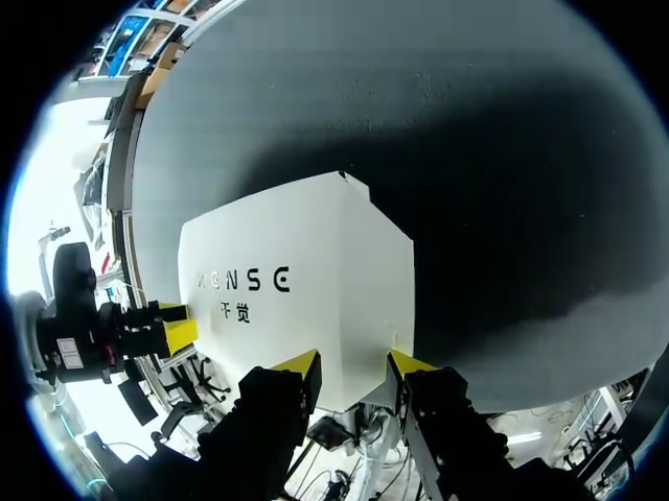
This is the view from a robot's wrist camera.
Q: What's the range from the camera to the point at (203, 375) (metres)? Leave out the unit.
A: 1.894
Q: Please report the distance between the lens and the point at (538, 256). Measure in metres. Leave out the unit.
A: 0.112
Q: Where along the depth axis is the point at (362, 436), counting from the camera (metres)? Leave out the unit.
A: 0.890
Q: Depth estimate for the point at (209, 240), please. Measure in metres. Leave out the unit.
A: 0.152
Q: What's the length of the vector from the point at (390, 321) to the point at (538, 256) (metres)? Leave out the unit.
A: 0.117
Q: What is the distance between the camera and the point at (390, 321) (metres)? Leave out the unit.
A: 0.118
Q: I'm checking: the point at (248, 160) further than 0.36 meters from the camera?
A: No
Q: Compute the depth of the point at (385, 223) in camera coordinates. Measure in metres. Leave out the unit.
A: 0.118
